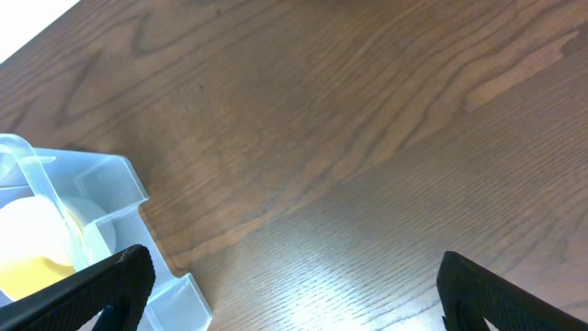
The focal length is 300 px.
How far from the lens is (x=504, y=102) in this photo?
0.974 feet

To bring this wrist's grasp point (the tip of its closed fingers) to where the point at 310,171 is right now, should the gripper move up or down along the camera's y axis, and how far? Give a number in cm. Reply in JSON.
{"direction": "up", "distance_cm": 2.7}

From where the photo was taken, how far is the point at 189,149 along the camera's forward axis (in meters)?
0.349

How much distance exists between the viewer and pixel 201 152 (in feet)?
1.139

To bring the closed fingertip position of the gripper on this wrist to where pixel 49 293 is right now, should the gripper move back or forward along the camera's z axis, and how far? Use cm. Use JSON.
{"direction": "back", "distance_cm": 2.7}

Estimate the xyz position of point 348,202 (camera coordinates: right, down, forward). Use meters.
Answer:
(0.063, 0.042, 0.326)

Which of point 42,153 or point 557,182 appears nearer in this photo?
point 42,153

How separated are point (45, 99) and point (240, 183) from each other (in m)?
0.274

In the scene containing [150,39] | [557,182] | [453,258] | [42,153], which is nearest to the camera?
[453,258]

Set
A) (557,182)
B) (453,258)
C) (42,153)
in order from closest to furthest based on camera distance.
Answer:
(453,258) < (42,153) < (557,182)

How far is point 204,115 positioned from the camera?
344mm

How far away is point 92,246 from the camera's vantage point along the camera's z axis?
10.10 inches

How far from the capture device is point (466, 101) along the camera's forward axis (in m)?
0.302

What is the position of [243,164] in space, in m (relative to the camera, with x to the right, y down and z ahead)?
(-0.055, 0.000, 0.341)

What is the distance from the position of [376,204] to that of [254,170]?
0.459 ft

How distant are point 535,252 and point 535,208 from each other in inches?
1.80

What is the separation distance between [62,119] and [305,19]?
12.75 inches

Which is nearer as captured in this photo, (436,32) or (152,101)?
(436,32)

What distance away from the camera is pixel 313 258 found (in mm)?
336

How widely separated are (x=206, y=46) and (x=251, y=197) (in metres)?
0.179

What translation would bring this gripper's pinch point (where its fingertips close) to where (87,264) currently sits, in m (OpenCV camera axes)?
(-0.167, 0.047, 0.147)

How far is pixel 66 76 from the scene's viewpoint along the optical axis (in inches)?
14.41

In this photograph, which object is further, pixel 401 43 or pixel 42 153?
pixel 401 43

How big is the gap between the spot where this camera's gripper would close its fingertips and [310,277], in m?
0.262

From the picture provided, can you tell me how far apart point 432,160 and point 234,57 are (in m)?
0.242

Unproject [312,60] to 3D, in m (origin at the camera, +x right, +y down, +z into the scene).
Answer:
(0.023, -0.112, 0.322)

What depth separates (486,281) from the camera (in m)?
0.070
